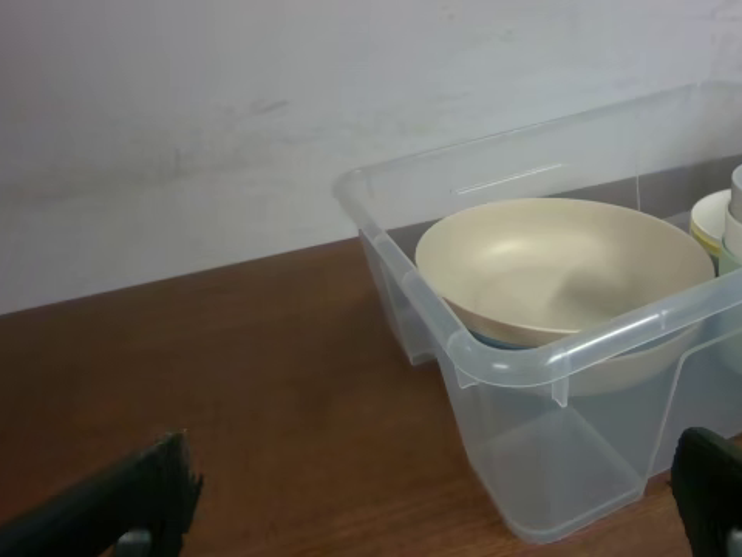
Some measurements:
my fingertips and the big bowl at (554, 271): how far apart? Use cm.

Roughly 34.3 cm.

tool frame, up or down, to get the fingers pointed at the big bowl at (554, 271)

Down.

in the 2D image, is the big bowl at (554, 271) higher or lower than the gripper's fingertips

Higher.

